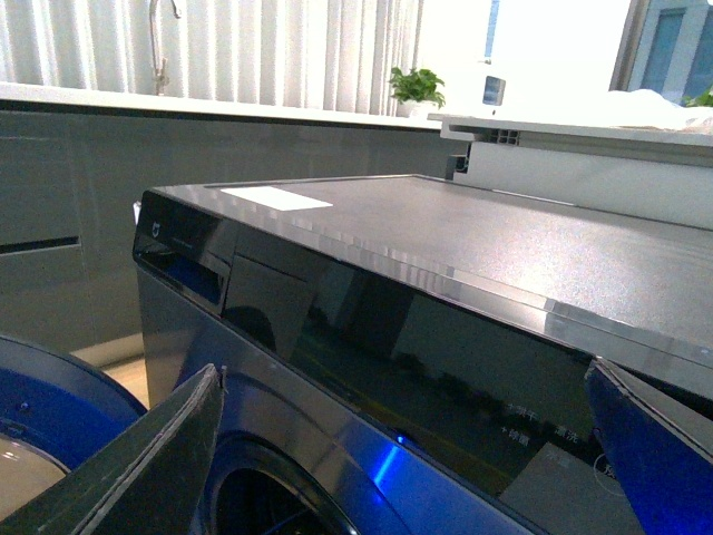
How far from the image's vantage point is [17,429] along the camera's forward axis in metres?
0.460

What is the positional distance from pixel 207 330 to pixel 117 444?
14.88 inches

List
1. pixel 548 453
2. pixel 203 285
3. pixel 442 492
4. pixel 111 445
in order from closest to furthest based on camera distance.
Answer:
pixel 111 445
pixel 548 453
pixel 442 492
pixel 203 285

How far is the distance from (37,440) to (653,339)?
570 millimetres

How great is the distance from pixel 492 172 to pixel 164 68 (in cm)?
158.1

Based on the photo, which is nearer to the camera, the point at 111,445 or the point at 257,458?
the point at 111,445

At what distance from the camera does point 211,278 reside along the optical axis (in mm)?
423

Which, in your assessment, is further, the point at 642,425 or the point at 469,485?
the point at 469,485

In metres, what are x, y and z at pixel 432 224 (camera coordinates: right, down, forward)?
(0.080, -0.051, 0.470)

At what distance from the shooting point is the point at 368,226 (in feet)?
1.416

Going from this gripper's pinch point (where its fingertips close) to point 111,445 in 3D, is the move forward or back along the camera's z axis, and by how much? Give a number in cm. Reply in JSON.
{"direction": "back", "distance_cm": 2.7}

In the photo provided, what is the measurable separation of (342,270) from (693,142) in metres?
0.566

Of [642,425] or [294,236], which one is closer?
[642,425]

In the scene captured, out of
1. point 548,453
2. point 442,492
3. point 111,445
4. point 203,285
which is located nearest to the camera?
point 111,445

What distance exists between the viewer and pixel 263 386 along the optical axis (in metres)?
0.389

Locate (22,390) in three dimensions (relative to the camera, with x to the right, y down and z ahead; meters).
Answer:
(-0.349, 0.123, 0.459)

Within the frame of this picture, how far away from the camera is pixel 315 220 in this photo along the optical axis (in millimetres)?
441

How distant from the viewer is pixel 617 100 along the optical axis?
0.810m

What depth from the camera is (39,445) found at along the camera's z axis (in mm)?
472

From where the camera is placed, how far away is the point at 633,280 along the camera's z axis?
33.2 centimetres

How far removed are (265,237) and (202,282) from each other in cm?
10.6

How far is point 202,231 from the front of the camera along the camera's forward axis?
0.434 m

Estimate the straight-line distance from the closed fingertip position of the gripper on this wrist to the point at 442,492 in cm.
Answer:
20.1

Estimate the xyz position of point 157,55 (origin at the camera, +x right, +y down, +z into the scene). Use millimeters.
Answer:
(-807, -882, 1778)

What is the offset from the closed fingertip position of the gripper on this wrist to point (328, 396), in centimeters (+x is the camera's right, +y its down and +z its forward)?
(-2.9, 6.9, 22.8)

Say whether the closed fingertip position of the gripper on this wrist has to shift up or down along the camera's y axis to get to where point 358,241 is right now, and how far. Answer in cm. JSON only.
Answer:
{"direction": "up", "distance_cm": 4.9}

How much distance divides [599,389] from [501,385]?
0.140 meters
